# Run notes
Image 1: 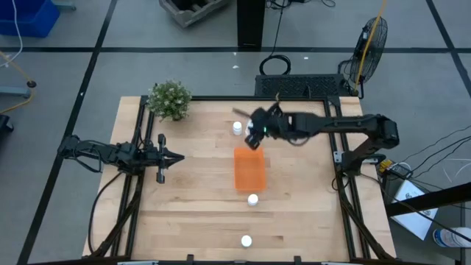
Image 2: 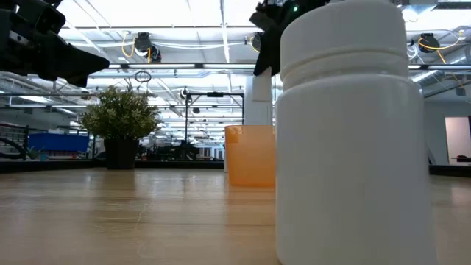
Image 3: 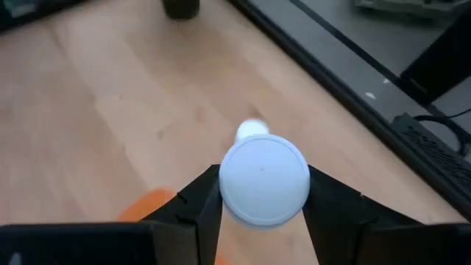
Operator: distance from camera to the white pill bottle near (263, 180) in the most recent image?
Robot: 9.0 centimetres
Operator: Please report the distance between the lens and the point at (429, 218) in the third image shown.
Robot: 30.7 centimetres
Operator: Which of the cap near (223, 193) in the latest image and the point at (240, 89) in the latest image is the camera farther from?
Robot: The point at (240, 89) in the latest image
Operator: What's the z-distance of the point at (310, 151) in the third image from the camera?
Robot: 33.6 centimetres
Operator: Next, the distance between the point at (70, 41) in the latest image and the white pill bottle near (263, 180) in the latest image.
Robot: 44.4 centimetres
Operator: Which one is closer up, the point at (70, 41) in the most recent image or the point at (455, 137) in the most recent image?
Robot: The point at (70, 41) in the most recent image
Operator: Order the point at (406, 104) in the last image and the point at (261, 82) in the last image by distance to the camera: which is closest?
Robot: The point at (261, 82) in the last image
